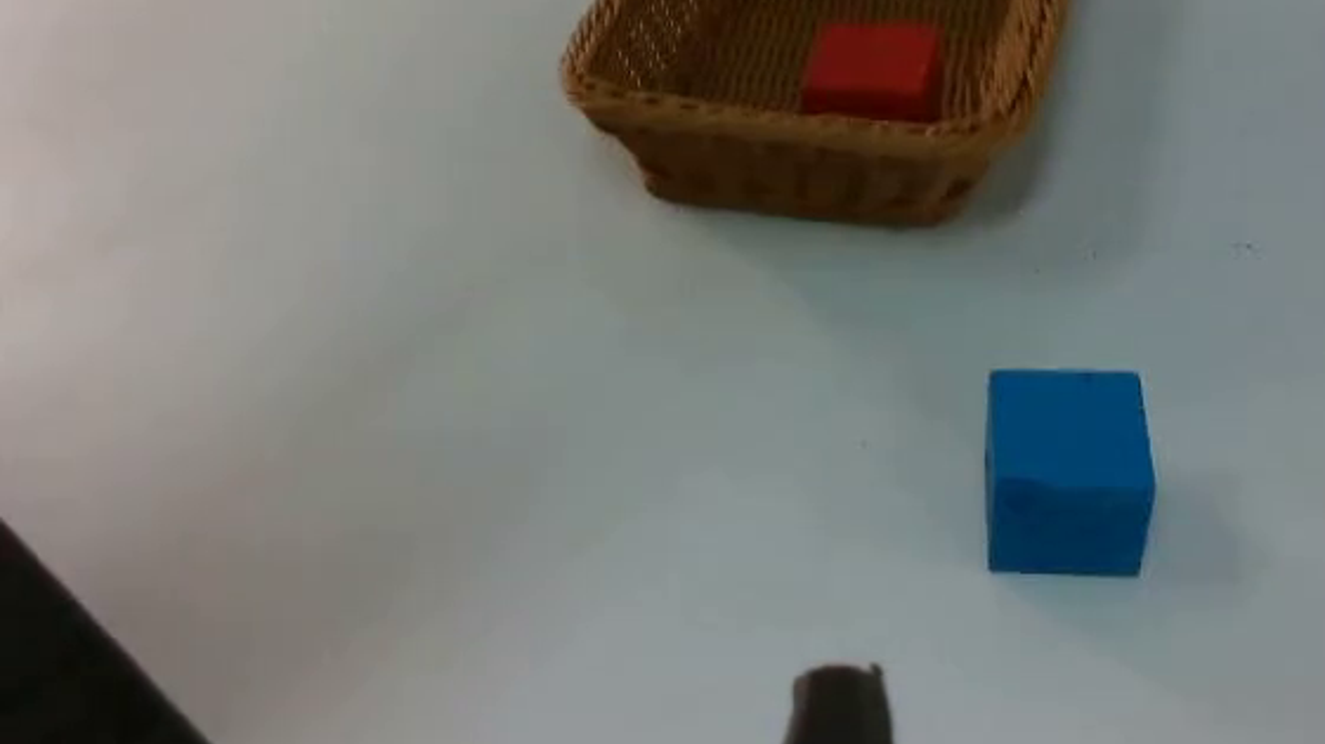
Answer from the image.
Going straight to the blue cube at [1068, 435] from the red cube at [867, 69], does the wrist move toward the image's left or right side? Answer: Right
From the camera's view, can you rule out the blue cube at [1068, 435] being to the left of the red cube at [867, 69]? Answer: Yes
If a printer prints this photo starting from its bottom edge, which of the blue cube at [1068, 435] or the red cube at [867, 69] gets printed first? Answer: The blue cube
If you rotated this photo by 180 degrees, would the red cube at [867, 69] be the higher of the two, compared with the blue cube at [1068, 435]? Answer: No
